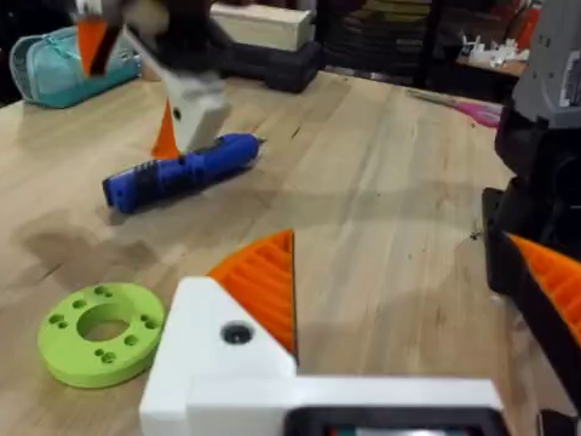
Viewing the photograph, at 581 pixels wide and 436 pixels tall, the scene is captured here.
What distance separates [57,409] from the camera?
0.29 meters

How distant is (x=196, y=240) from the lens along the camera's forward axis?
17.64 inches

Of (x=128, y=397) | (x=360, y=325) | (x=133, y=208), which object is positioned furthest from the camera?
(x=133, y=208)

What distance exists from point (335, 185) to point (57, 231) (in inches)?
12.59

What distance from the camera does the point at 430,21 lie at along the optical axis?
1.68 m

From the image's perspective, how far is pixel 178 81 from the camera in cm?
32.6

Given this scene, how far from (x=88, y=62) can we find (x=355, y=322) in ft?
1.08

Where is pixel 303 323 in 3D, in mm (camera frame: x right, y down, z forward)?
(11, 89, 369)

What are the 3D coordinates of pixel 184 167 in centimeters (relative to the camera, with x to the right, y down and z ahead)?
(-12.0, -5.7, 50.0)

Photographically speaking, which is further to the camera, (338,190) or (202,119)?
(338,190)

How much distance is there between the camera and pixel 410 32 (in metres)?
1.73

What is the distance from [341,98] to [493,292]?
515 mm

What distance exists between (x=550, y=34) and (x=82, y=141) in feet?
1.81

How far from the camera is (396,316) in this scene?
0.39m

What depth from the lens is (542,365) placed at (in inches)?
13.92

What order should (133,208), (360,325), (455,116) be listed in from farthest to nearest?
1. (455,116)
2. (133,208)
3. (360,325)

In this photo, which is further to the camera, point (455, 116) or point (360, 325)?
point (455, 116)

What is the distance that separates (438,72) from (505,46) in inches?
12.35

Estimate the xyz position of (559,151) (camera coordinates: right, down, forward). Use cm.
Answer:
(24.1, -5.9, 39.3)

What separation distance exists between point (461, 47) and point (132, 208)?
175.8 centimetres

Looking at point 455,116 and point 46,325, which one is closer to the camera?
point 46,325

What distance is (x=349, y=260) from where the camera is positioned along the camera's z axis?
442mm

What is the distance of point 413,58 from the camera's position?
1.76 metres
